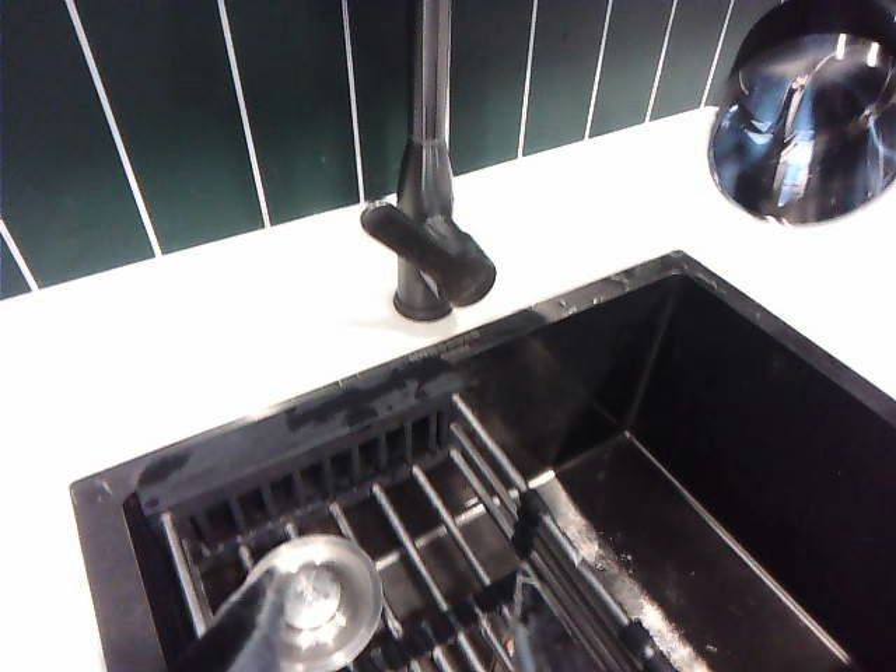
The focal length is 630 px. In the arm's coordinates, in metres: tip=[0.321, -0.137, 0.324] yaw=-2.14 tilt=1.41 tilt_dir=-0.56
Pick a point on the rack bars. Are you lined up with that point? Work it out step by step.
Rack bars: pixel (408, 542)
Spot straight below the gripper: below the picture
Offset right in the picture ≈ -0.034 m
Offset up in the picture ≈ 0.196 m
Picture right, in the arm's axes = (cos(yaw), sin(yaw)) = (cos(-2.14), sin(-2.14)) = (-0.539, -0.842)
Picture up, in the arm's axes = (-sin(yaw), cos(yaw)) = (0.842, -0.539)
Move = offset right × picture right + offset up × picture up = -0.034 × (-0.539, -0.842) + 0.196 × (0.842, -0.539) = (0.183, -0.077) m
Target = tip + move = (0.321, -0.137) + (0.183, -0.077) = (0.504, -0.214) m
Length of the move = √(0.183² + (-0.077)²) = 0.199 m
Lined up (within 0.02 m)? 0.199 ≥ 0.02, so no
